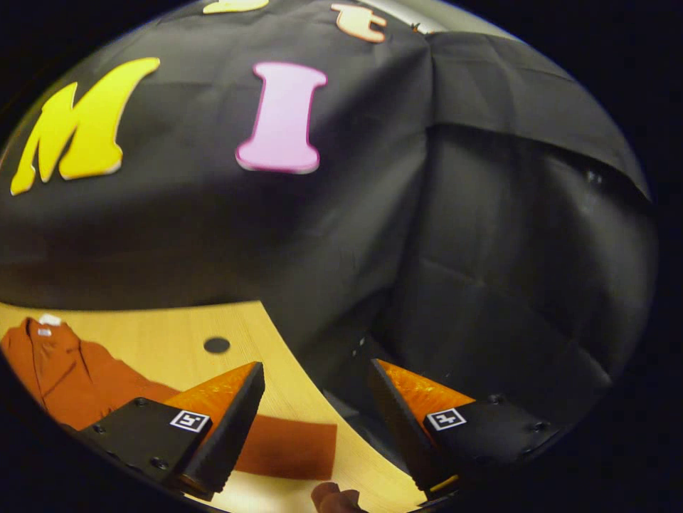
The camera depth at the spot at (x=398, y=112) is 57 cm.
Of the spot at (x=405, y=198) and the spot at (x=170, y=296), the more distant from the viewpoint is the spot at (x=405, y=198).
The camera sees the spot at (x=394, y=105) at a depth of 56 cm.
The distance between the lens and the spot at (x=155, y=189) is 33 cm.
distance from the spot at (x=344, y=249) to the spot at (x=394, y=105) is roughly 55 cm
The distance from the spot at (x=338, y=248) to the spot at (x=170, y=296) is 49 cm.
